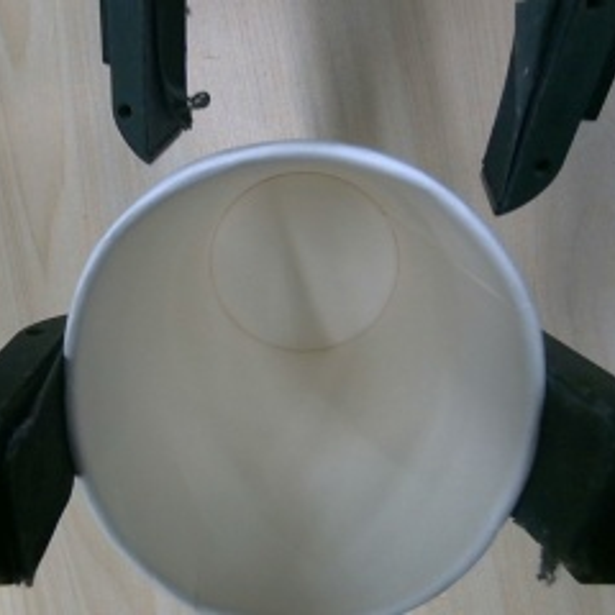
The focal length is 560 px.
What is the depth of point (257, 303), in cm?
15.2
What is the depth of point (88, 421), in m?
0.085
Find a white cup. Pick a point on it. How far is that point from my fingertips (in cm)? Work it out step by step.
Where the fingertips would meet: at (275, 345), depth: about 11.4 cm
White cup: at (306, 365), depth: about 14.8 cm
Forward = object depth - fingertip depth = 14.8 - 11.4 = 3.4 cm
Right of the fingertips: about 1.1 cm
Down from the fingertips: about 0.8 cm
Distance = sqrt(forward^2 + right^2 + down^2) = sqrt(3.4^2 + 1.1^2 + 0.8^2) = 3.7 cm
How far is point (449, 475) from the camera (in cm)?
8.8
